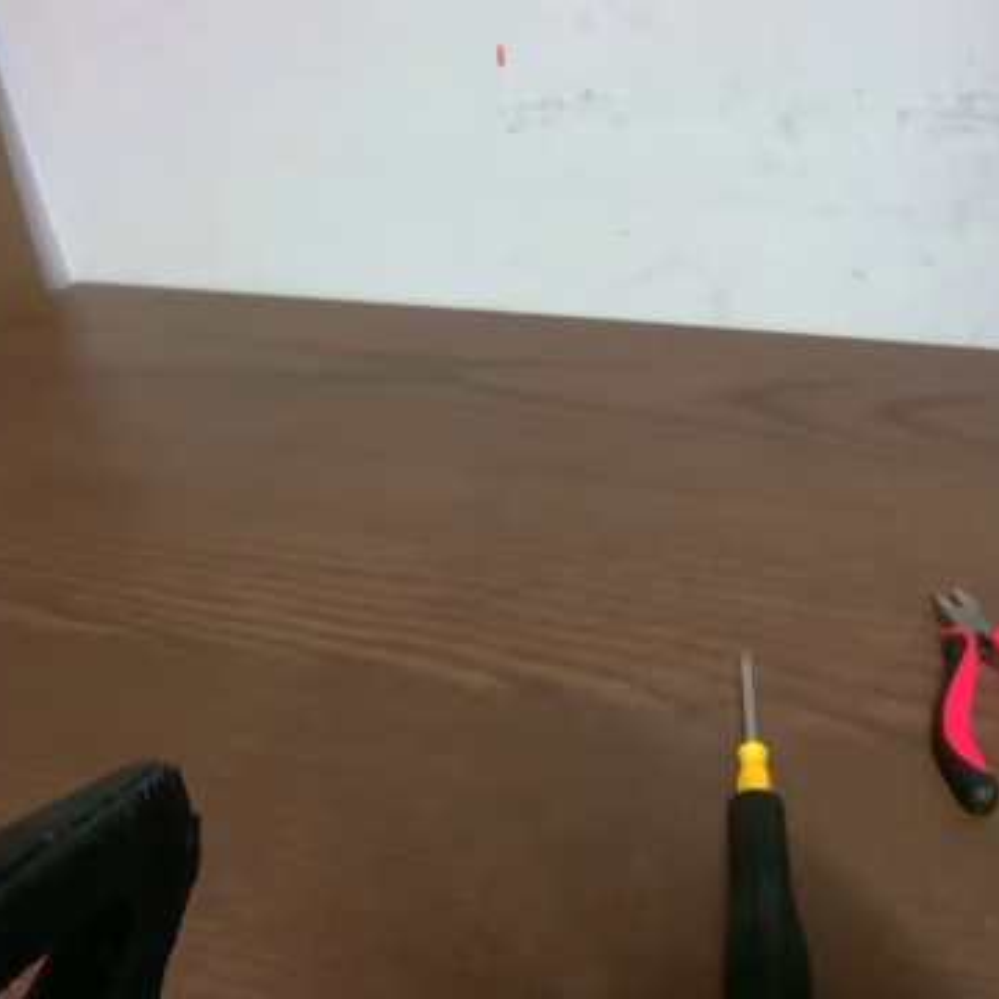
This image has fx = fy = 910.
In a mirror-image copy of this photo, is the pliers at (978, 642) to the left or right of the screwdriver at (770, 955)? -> Left.
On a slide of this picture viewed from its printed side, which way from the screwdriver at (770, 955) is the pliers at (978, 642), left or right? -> Right.
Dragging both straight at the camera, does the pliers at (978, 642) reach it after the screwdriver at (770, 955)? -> Yes.
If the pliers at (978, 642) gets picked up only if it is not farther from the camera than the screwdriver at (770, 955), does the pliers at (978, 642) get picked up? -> No.
